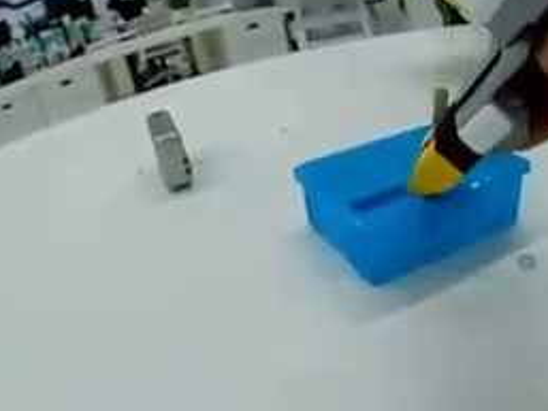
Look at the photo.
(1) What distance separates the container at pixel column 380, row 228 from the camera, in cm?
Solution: 28.4
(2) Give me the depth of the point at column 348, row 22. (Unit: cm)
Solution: 292.7
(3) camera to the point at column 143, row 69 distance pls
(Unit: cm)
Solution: 475.1
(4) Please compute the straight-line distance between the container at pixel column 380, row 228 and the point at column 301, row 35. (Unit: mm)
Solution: 2781
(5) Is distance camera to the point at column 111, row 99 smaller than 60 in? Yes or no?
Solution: No
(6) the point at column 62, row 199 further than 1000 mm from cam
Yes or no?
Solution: No
